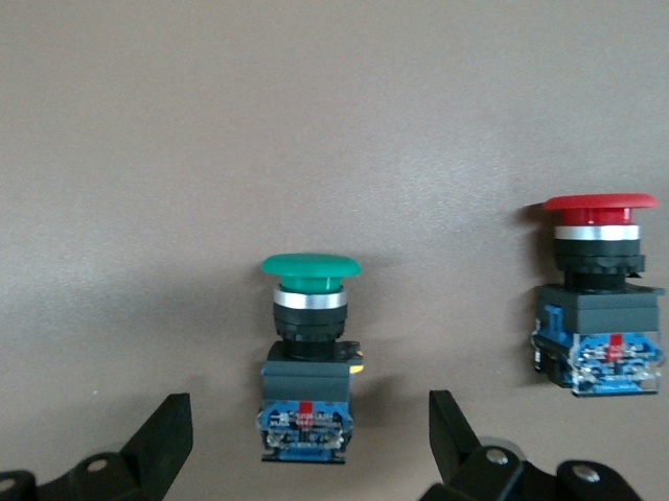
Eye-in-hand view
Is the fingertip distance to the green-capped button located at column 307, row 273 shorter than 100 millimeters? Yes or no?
Yes.
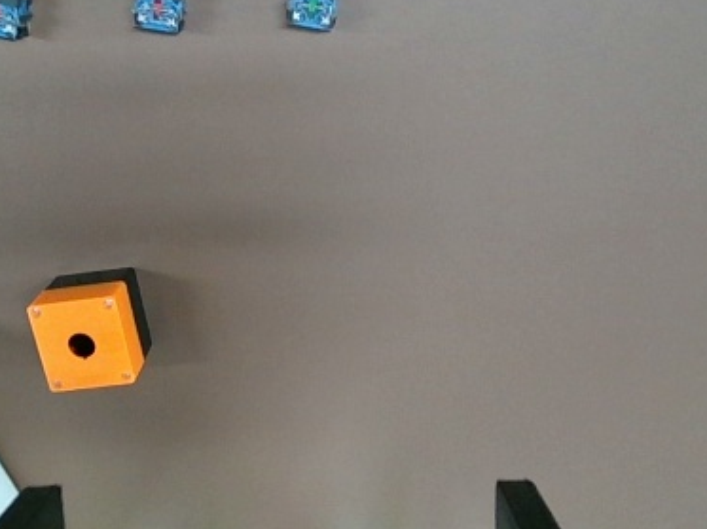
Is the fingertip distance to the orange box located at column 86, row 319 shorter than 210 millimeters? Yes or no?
No.
